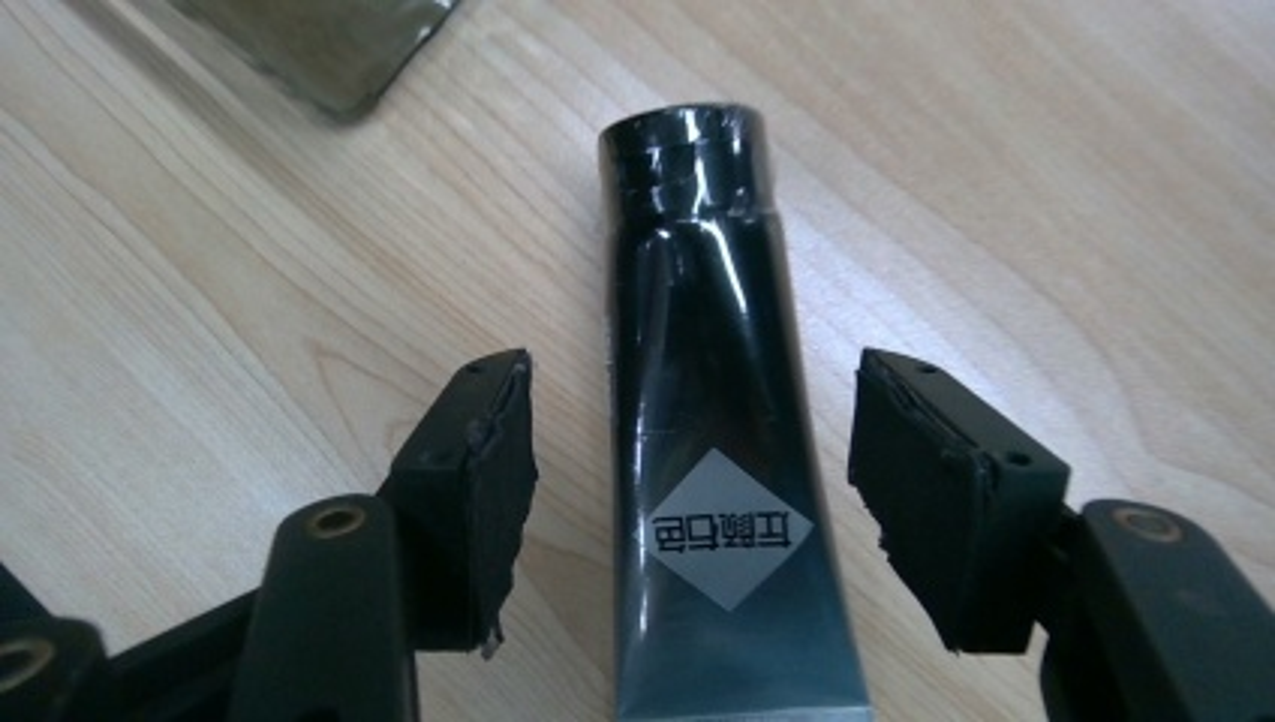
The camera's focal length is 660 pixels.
<question>Looking at the diamond-shaped label, how wide is it (centimeters)? Use a full sentence.</question>
<answer>The breadth of the diamond-shaped label is about 2.4cm.</answer>
<question>Tell me the distance from the viewpoint to the diamond-shaped label. Give it in centimeters. Use a full sentence.</question>
<answer>The z-distance from the camera to the diamond-shaped label is 12.5cm.</answer>
